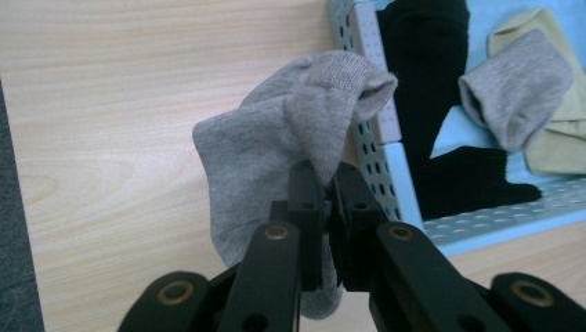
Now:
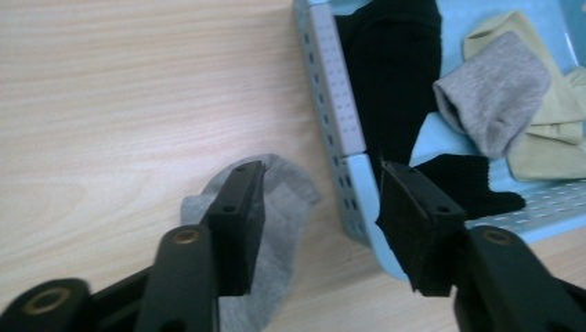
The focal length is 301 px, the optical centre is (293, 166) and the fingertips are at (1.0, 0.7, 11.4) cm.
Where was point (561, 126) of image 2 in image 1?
[580, 123]
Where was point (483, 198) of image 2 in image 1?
[500, 189]
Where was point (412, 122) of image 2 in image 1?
[436, 114]
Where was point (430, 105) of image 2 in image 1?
[454, 99]
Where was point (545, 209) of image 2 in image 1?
[560, 200]
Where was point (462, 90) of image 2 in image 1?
[486, 86]
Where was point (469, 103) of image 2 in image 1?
[492, 98]
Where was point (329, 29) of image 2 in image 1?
[372, 26]
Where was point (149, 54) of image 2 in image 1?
[192, 42]
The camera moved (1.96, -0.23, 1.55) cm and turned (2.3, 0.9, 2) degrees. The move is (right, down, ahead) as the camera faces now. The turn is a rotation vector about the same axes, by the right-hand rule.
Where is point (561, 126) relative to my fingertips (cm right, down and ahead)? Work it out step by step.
Same point in image 1: (580, 123)
Lens distortion: small
Without the rotation = (580, 123) rotated by (-2.3, -0.9, -2) degrees = (568, 126)
Parallax in x = 568 - 561 = 7 px, too small to triangulate
Depth ~ 25.5 cm
Right of the camera ~ 23.0 cm
Down from the camera ~ -3.4 cm
From the fingertips = (right, down, depth) - fingertips = (23.0, -3.4, 25.5) - (1.0, 0.7, 11.4) = (22.0, -4.1, 14.1) cm
Between the fingers? no
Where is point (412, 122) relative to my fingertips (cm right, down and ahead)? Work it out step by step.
Same point in image 1: (436, 114)
Lens distortion: small
Without the rotation = (436, 114) rotated by (-2.3, -0.9, -2) degrees = (428, 122)
Parallax in x = 428 - 412 = 16 px
Pixels from centre = 428 - 293 = 135 px
Depth = (focal length * move right - pixels from centre * move ahead) / parallax = (301 * 1.96 - 135 * 1.55) / 16 = (589.96 - 209.25) / 16 = 380.71 / 16 = 23.8 cm
Right of the camera = (x - centre x) * depth / focal length = (412 - 293) * 23.8 / 301 = 9.4 cm
Down from the camera = (y - centre y) * depth / focal length = (122 - 166) * 23.8 / 301 = -3.5 cm
From the fingertips = (right, down, depth) - fingertips = (9.4, -3.5, 23.8) - (1.0, 0.7, 11.4) = (8.4, -4.2, 12.4) cm
Between the fingers? no
